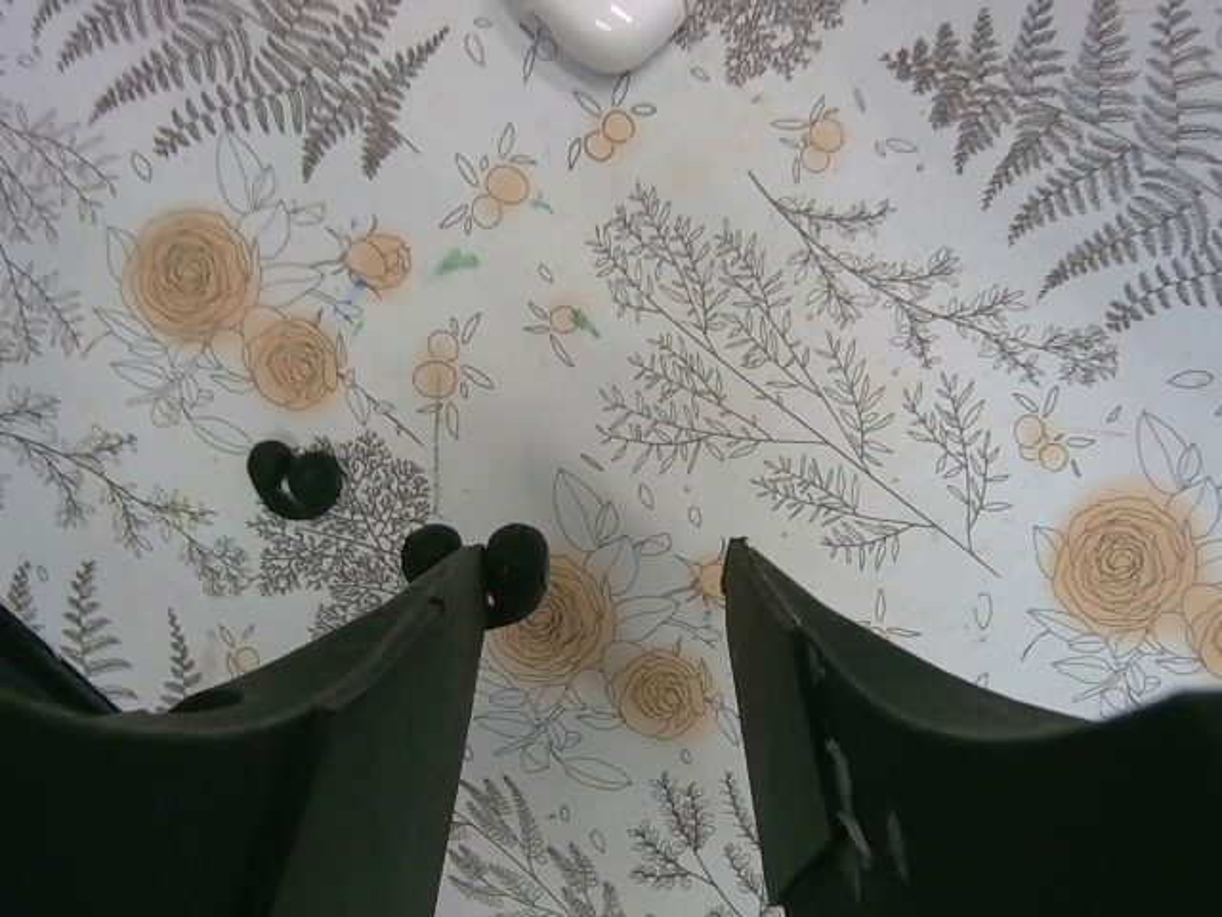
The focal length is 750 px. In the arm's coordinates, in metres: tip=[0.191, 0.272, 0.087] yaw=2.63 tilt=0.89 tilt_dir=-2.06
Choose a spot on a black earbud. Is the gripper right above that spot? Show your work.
Black earbud: pixel (298, 488)
Where the gripper would land: (615, 535)
Error right in the picture ≈ -0.088 m
Error up in the picture ≈ 0.014 m
Picture right, in the arm's axes = (cos(yaw), sin(yaw)) = (cos(2.63), sin(2.63)) = (-0.872, 0.490)
Picture up, in the arm's axes = (-sin(yaw), cos(yaw)) = (-0.490, -0.872)
Move = error right × picture right + error up × picture up = -0.088 × (-0.872, 0.490) + 0.014 × (-0.490, -0.872) = (0.070, -0.055) m
Target = tip + move = (0.191, 0.272) + (0.070, -0.055) = (0.261, 0.217) m
Distance to move = √(0.070² + (-0.055)²) = 0.089 m
Lined up (within 0.02 m)? 0.089 ≥ 0.02, so no
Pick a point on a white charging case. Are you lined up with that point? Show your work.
White charging case: pixel (608, 37)
Where the gripper would land: (615, 535)
Error right in the picture ≈ -0.002 m
Error up in the picture ≈ 0.136 m
Picture right, in the arm's axes = (cos(yaw), sin(yaw)) = (cos(2.63), sin(2.63)) = (-0.872, 0.490)
Picture up, in the arm's axes = (-sin(yaw), cos(yaw)) = (-0.490, -0.872)
Move = error right × picture right + error up × picture up = -0.002 × (-0.872, 0.490) + 0.136 × (-0.490, -0.872) = (-0.065, -0.120) m
Target = tip + move = (0.191, 0.272) + (-0.065, -0.120) = (0.126, 0.152) m
Distance to move = √((-0.065)² + (-0.120)²) = 0.136 m
Lined up (within 0.02 m)? 0.136 ≥ 0.02, so no
